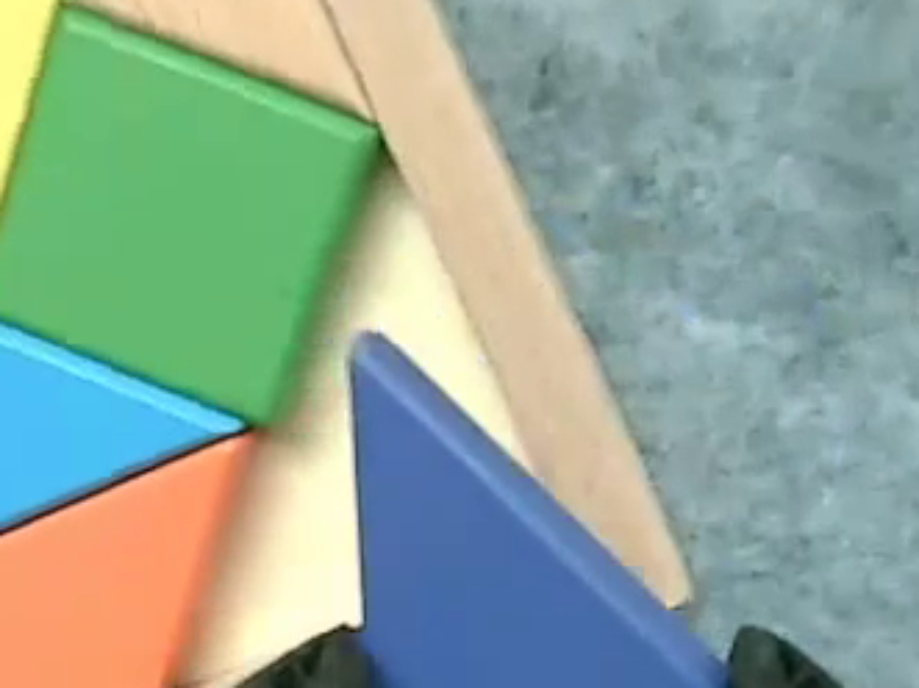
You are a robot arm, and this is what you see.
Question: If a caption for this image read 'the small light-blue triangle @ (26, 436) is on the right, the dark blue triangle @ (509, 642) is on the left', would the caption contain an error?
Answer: Yes.

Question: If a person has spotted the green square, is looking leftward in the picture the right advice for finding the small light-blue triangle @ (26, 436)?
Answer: Yes.

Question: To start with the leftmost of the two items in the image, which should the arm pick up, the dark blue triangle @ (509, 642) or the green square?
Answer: The green square.

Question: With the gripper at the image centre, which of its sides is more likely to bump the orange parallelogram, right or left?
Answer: Left.

